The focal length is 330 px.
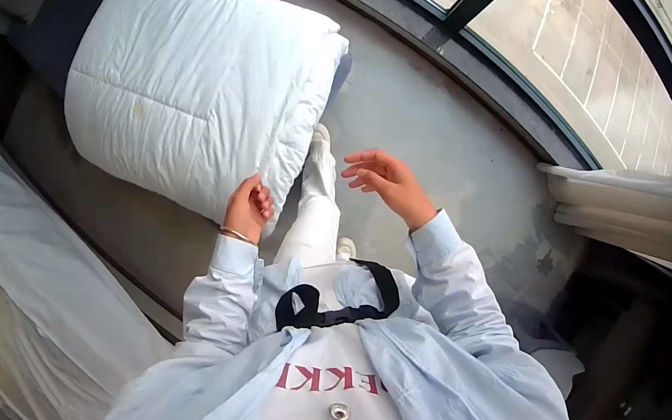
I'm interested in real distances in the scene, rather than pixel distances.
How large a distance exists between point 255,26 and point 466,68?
2.958 feet

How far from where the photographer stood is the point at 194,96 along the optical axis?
674 mm

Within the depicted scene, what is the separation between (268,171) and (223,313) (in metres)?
0.397

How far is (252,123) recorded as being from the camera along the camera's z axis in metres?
0.704

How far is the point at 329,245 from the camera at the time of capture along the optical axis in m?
0.818

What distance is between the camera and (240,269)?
0.451 meters

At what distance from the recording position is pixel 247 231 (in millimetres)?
470

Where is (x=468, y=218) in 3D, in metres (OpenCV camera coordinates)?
(0.593, 0.053, 1.394)

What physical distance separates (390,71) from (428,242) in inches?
41.26

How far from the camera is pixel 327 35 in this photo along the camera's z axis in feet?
2.444

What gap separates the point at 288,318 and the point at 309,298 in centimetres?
4.5

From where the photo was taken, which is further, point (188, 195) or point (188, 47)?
point (188, 195)

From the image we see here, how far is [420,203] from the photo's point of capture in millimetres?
425

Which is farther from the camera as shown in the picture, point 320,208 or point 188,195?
point 320,208

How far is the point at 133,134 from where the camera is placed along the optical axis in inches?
26.92

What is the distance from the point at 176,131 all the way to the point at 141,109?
0.111 m

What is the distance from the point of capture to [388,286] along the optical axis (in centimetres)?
52.1

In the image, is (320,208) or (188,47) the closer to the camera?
(188,47)

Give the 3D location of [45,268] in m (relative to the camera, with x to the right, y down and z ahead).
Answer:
(-1.063, 0.279, 0.876)

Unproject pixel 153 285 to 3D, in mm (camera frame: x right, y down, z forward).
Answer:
(-854, 395, 1395)

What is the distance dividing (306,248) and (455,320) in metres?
0.394
